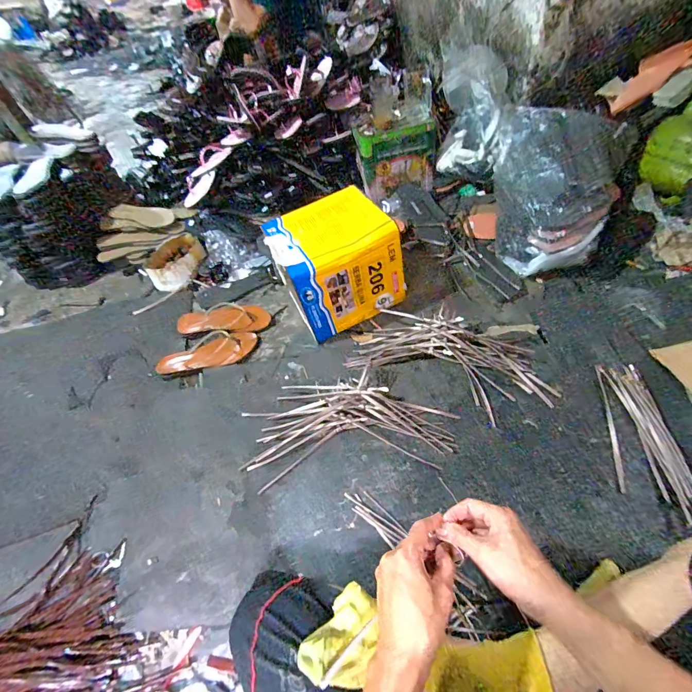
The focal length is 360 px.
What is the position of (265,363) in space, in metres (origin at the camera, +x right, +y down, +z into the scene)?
(-0.196, 0.042, 0.889)

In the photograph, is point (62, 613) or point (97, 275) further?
point (97, 275)

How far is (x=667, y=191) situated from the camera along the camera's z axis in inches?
38.40

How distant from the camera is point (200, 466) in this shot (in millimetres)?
715

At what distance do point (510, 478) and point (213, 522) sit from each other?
1.727 ft

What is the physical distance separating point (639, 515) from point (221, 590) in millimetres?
666

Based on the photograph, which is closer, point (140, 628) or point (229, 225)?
point (140, 628)

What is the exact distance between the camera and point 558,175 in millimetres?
904

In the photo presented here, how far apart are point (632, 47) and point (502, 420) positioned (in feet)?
3.484

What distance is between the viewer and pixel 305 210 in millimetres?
887

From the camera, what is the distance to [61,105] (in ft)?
6.810

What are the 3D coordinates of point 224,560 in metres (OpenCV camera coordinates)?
(-0.205, 0.362, 0.615)

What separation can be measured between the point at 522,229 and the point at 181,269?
0.964 meters

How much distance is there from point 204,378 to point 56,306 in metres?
0.698

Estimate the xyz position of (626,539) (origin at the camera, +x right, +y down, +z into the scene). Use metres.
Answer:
(0.421, 0.291, 0.548)

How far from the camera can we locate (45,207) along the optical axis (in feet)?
3.532

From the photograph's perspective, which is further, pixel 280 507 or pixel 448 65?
pixel 448 65

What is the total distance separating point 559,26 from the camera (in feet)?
2.998

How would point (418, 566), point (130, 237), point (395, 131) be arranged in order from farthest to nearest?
point (130, 237)
point (395, 131)
point (418, 566)

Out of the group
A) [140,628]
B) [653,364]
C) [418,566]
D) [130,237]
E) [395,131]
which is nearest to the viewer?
[418,566]

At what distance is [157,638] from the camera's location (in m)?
0.577

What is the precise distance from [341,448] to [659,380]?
0.613 metres

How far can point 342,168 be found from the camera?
127.1cm
